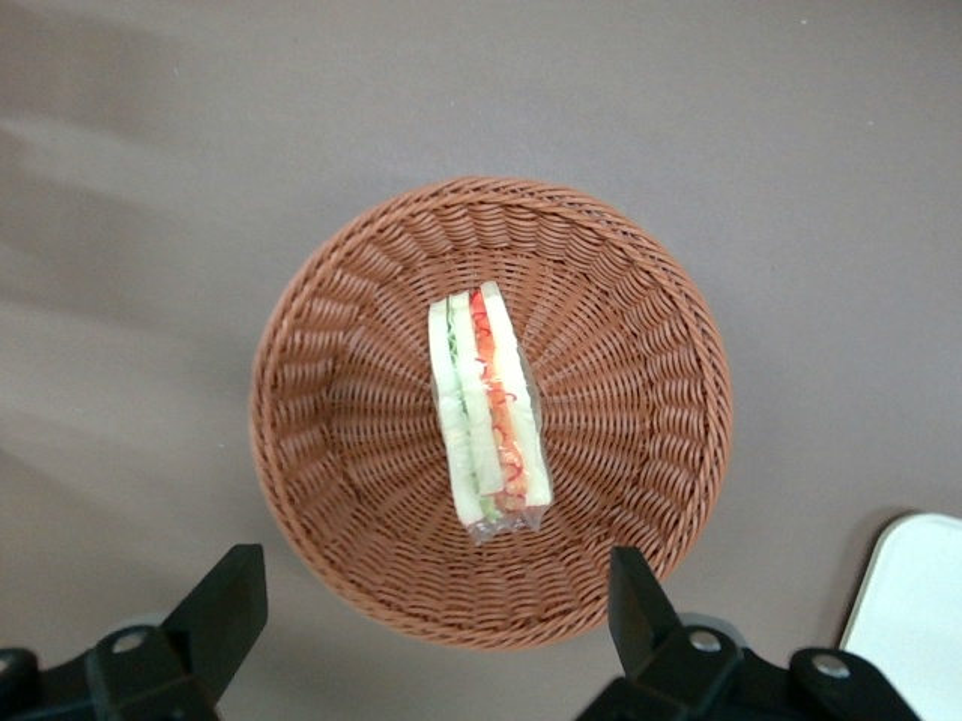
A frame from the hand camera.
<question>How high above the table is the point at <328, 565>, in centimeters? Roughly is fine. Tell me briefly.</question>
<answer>It's 5 cm up.</answer>
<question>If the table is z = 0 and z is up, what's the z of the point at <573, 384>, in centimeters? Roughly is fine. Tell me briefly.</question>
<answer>It's 2 cm up.</answer>
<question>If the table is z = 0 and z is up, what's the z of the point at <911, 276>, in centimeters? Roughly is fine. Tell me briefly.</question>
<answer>It's 0 cm up.</answer>
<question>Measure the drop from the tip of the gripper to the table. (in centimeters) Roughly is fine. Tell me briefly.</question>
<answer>I'd estimate 25 cm.</answer>
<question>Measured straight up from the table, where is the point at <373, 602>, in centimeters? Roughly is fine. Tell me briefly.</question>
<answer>It's 6 cm up.</answer>
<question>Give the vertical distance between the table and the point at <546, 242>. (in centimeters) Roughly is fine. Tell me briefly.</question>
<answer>It's 3 cm up.</answer>
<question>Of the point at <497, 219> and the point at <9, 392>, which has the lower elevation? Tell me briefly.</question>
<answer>It's the point at <9, 392>.</answer>
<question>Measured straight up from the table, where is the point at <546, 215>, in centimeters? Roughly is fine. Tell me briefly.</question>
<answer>Its height is 5 cm.</answer>
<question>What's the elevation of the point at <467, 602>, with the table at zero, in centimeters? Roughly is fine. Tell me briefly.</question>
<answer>It's 4 cm up.</answer>
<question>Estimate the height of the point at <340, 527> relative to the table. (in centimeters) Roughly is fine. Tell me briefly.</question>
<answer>Its height is 3 cm.</answer>
